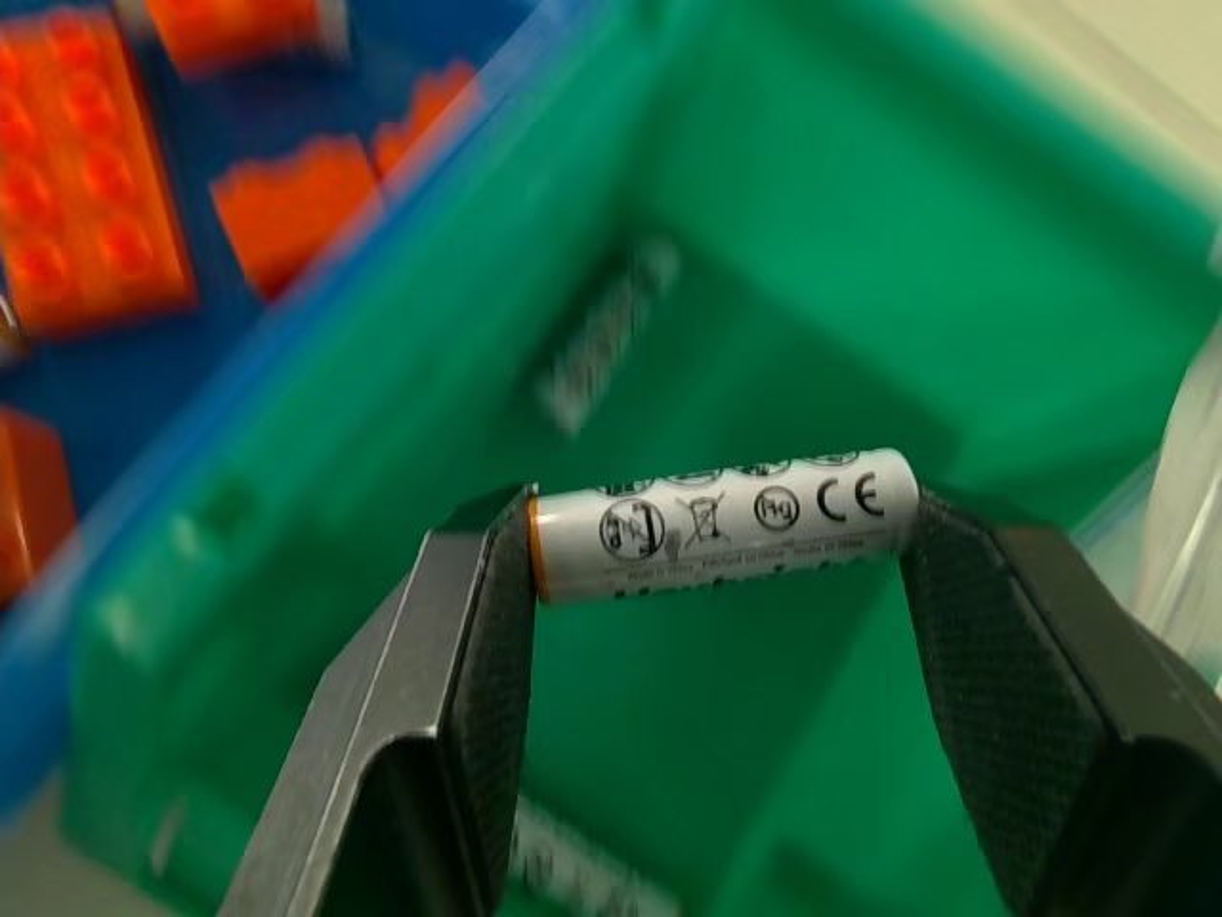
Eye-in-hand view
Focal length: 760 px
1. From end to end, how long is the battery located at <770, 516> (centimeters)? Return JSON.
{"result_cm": 4.8}
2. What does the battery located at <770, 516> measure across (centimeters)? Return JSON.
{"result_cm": 1.3}
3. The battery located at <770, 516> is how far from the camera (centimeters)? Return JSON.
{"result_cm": 9.2}
